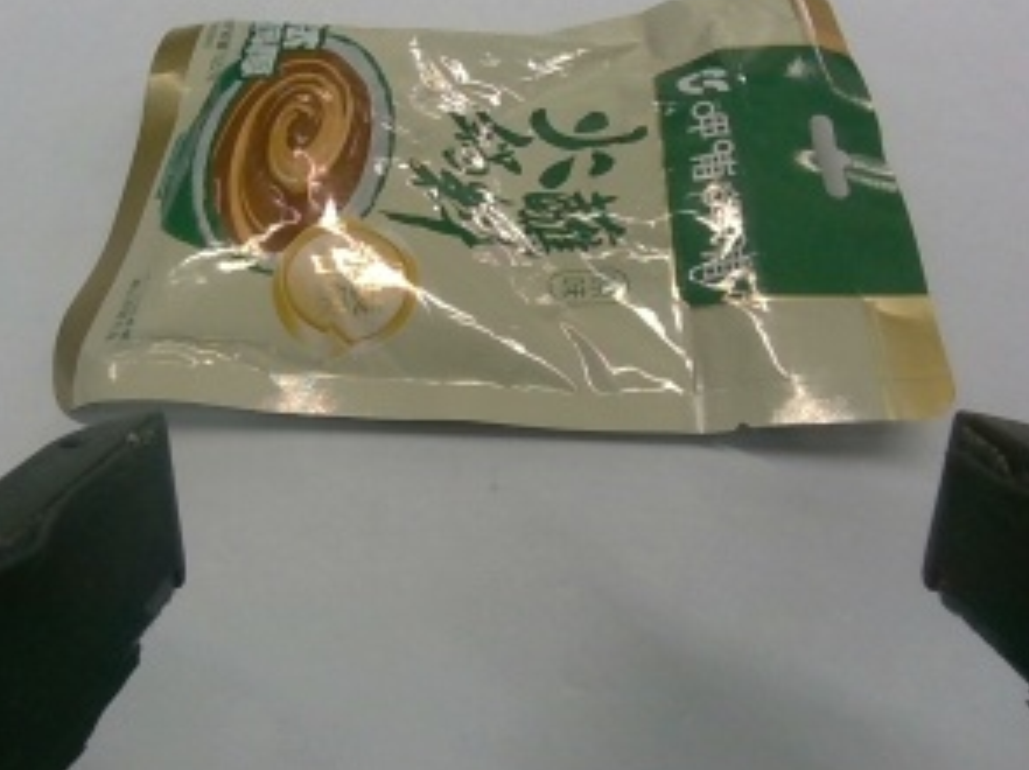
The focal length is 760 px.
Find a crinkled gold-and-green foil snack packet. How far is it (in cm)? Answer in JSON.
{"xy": [498, 218], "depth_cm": 17.2}
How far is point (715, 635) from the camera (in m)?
0.135
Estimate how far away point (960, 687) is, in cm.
13.0
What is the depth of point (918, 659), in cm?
13.3
